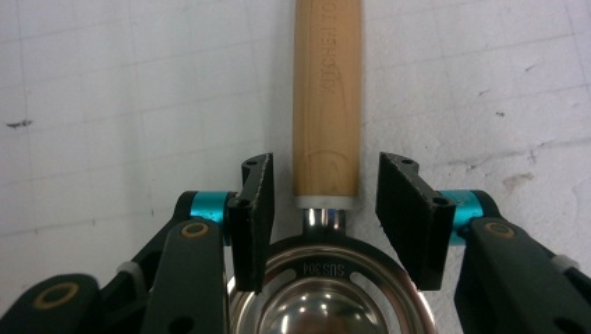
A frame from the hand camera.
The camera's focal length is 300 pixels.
(1) At what distance from the camera does the point at (98, 301) appear (inches)? Just the number.
Solution: 2.0
(2) At what distance from the camera does the point at (183, 128) appear (inches)? Just the number.
Solution: 4.7
(3) At what distance from the camera does the point at (138, 42) appear (inches)? Just the number.
Solution: 4.8
(4) At what distance from the camera does the point at (513, 125) appear (inches)? Just the number.
Solution: 4.4
(5) At what distance from the camera does the point at (445, 18) appear (inches)? Just the number.
Solution: 4.6
(6) At what distance from the camera does the point at (317, 291) appear (inches)? Just the number.
Solution: 3.4
(7) I'd like the distance from the camera to the point at (280, 54). Report lengths in inches. Just the number.
Solution: 4.7
(8) need distance the point at (317, 291) to the point at (445, 18)
Report lengths in inches. Just the number.
Solution: 4.4
